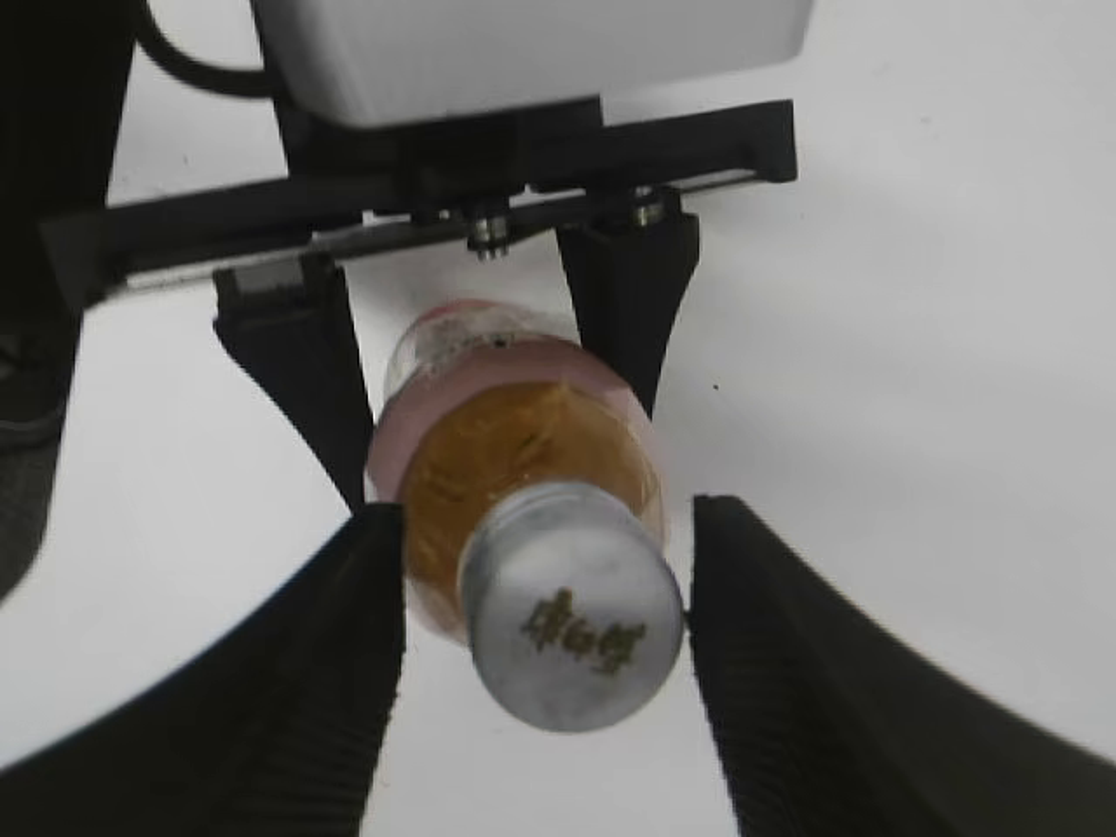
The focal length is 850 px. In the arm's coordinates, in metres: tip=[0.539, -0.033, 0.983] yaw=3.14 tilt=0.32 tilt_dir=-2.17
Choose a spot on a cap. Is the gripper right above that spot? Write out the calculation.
Cap: pixel (571, 630)
Going straight down, the gripper lands at: (553, 566)
Gap right in the image ≈ -0.002 m
Gap up in the image ≈ 0.001 m
Image right, in the arm's axes = (cos(yaw), sin(yaw)) = (cos(3.14), sin(3.14)) = (-1.000, 0.002)
Image up, in the arm's axes = (-sin(yaw), cos(yaw)) = (-0.002, -1.000)
Move = gap right × image right + gap up × image up = -0.002 × (-1.000, 0.002) + 0.001 × (-0.002, -1.000) = (0.002, -0.001) m
Goal = tip + move = (0.539, -0.033) + (0.002, -0.001) = (0.541, -0.034) m
Length of the move = √(0.002² + (-0.001)²) = 0.002 m
Lined up (within 0.02 m)? 0.002 < 0.02, so yes
